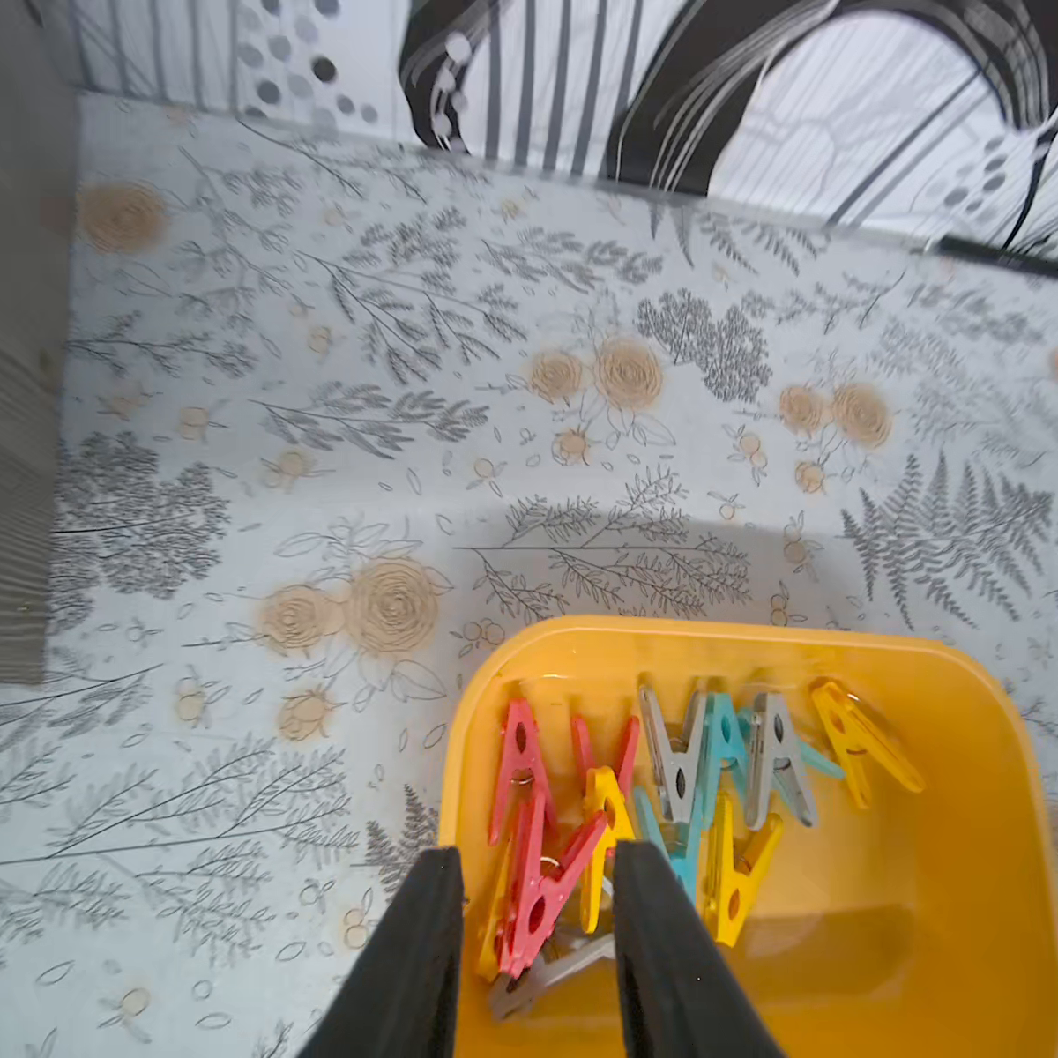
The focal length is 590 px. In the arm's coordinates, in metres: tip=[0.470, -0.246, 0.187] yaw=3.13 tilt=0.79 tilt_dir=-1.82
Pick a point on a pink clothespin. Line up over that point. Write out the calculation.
Pink clothespin: pixel (539, 901)
Going straight down, the gripper lands at: (451, 791)
Offset right in the image ≈ 0.039 m
Offset up in the image ≈ -0.043 m
Image right, in the arm's axes = (cos(yaw), sin(yaw)) = (cos(3.13), sin(3.13)) = (-1.000, 0.012)
Image up, in the arm's axes = (-sin(yaw), cos(yaw)) = (-0.012, -1.000)
Move = offset right × image right + offset up × image up = 0.039 × (-1.000, 0.012) + (-0.043) × (-0.012, -1.000) = (-0.038, 0.043) m
Goal = tip + move = (0.470, -0.246) + (-0.038, 0.043) = (0.432, -0.203) m
Length of the move = √((-0.038)² + 0.043²) = 0.057 m
Already lined up (within 0.02 m)? 0.057 ≥ 0.02, so no
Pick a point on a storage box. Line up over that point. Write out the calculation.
Storage box: pixel (957, 870)
Going straight down, the gripper lands at: (451, 791)
Offset right in the image ≈ 0.237 m
Offset up in the image ≈ -0.042 m
Image right, in the arm's axes = (cos(yaw), sin(yaw)) = (cos(3.13), sin(3.13)) = (-1.000, 0.012)
Image up, in the arm's axes = (-sin(yaw), cos(yaw)) = (-0.012, -1.000)
Move = offset right × image right + offset up × image up = 0.237 × (-1.000, 0.012) + (-0.042) × (-0.012, -1.000) = (-0.236, 0.045) m
Goal = tip + move = (0.470, -0.246) + (-0.236, 0.045) = (0.234, -0.201) m
Length of the move = √((-0.236)² + 0.045²) = 0.240 m
Already lined up (within 0.02 m)? 0.240 ≥ 0.02, so no
